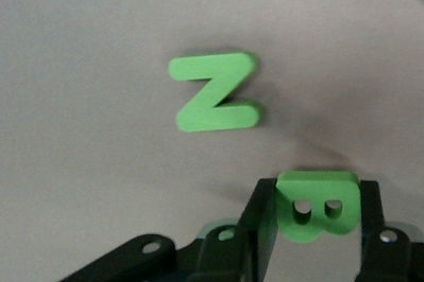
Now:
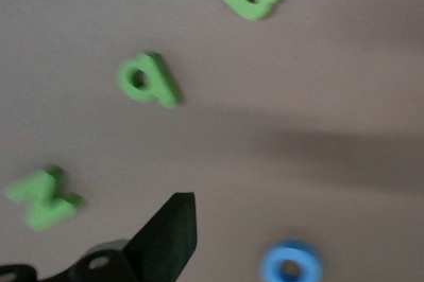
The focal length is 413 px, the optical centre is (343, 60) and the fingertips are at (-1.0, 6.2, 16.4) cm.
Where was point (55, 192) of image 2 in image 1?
[238, 88]
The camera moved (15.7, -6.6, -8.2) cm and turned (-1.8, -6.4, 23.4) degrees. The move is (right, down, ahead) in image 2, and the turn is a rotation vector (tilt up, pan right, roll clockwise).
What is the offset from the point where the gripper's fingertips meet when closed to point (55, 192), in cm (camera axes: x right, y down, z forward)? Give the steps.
Same point in image 1: (238, 88)
Lens distortion: small
With the camera's turn undone = (238, 88) rotated by (1.8, 6.4, -23.4) degrees = (302, 104)
Disparity in x = 302 - 55 = 247 px
Pixels from centre = 302 - 343 = -41 px
Depth = (focal length * move right - pixels from centre * move ahead) / disparity = (413 * 15.7 - (-41) * (-8.2)) / 247 = (6484.1 - 336.2) / 247 = 6147.9 / 247 = 24.9 cm
Right of the camera ~ -17.6 cm
Down from the camera ~ 8.1 cm
From the fingertips = (right, down, depth) - fingertips = (-17.6, 8.1, 24.9) - (-1.0, 6.2, 16.4) = (-16.6, 1.9, 8.5) cm
Between the fingers? no
